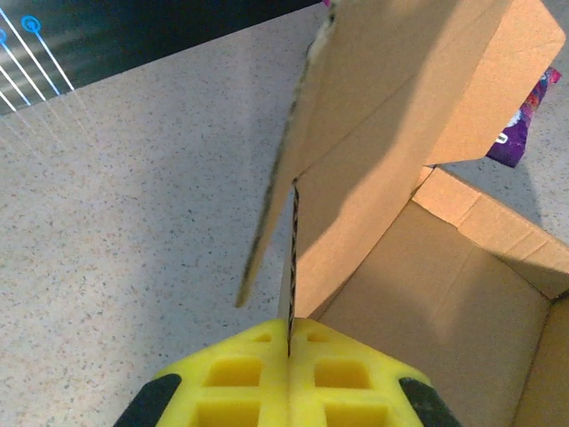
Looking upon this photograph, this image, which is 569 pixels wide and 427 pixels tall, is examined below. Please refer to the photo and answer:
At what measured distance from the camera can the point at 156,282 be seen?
0.986 ft

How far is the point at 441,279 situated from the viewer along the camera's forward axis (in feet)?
0.919

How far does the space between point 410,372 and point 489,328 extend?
24.5 cm

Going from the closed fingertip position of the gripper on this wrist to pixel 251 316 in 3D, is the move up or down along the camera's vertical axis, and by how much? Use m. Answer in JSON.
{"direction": "down", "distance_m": 0.049}

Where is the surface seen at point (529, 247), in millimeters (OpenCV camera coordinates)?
(192, 27, 268)

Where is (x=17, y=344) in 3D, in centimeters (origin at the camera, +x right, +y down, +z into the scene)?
(-21.5, 10.6, 27.5)

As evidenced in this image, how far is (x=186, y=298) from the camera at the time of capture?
0.955 feet

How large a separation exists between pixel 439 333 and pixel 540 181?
20.4 centimetres

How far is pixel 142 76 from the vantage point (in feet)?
1.529

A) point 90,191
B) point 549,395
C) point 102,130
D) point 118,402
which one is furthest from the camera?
point 102,130

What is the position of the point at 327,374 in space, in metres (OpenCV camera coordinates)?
(0.009, 0.033, 0.071)

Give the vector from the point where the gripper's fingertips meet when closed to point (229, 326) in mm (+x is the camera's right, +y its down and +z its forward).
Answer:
(-45, 57, 183)

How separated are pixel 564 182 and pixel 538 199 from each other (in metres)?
0.038

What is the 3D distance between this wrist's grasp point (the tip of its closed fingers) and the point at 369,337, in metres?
0.182

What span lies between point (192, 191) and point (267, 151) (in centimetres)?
9.1

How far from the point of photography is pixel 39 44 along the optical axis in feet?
1.321

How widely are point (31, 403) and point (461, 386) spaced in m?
0.310

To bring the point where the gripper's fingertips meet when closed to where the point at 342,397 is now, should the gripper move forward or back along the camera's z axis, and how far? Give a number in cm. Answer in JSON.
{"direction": "back", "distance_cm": 3.5}

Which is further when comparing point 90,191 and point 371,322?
point 90,191

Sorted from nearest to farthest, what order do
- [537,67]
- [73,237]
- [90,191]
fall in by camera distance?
[537,67] → [73,237] → [90,191]

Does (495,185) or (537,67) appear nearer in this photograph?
(537,67)

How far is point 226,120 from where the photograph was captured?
41.0 centimetres

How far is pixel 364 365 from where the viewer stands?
0.224 ft

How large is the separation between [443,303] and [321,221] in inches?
8.00

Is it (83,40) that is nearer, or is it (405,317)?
(405,317)

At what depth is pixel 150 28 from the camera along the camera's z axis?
454 millimetres

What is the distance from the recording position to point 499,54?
19.2cm
